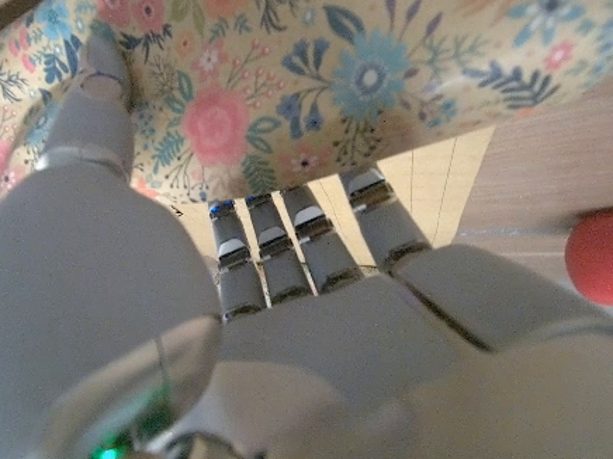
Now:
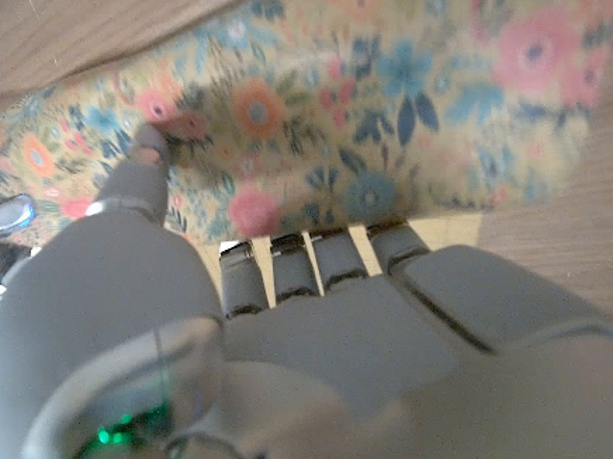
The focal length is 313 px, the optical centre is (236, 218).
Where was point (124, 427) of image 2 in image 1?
on the gripper
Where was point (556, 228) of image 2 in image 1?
[493, 190]
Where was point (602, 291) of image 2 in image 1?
[521, 221]
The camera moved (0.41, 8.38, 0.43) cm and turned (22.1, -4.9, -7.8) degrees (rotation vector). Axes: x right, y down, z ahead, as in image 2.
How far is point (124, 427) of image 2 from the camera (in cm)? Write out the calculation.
In image 1: it moves with the camera, so can't triangulate
Depth by eye ≈ 4.8 cm
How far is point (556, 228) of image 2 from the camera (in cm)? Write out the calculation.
In image 1: (493, 190)
Lens distortion: small
Without the rotation = (493, 190) rotated by (-22.1, 4.9, 7.8) degrees = (554, 360)
Disparity in y = 360 − 228 = 132 px
Pixels from centre = 360 − 218 = 142 px
Depth = (focal length × move down − pixels from centre × move ahead) ÷ disparity = (313 × 8.38 − 142 × 0.43) ÷ 132 = (2622.94 − 61.06) ÷ 132 = 2561.88 ÷ 132 = 19.4 cm
